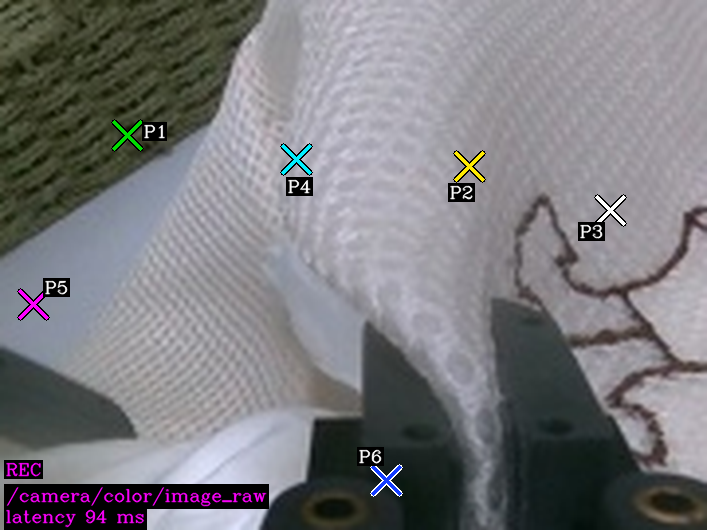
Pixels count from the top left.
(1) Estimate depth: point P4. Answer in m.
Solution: 0.13
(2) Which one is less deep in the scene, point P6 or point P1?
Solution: point P6
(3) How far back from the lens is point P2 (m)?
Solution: 0.14
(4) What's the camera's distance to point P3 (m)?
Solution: 0.19
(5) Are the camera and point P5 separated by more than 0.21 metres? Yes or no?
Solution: yes
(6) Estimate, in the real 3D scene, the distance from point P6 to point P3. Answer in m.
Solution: 0.13
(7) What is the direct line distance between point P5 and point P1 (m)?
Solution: 0.08
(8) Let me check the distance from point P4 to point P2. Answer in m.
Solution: 0.03
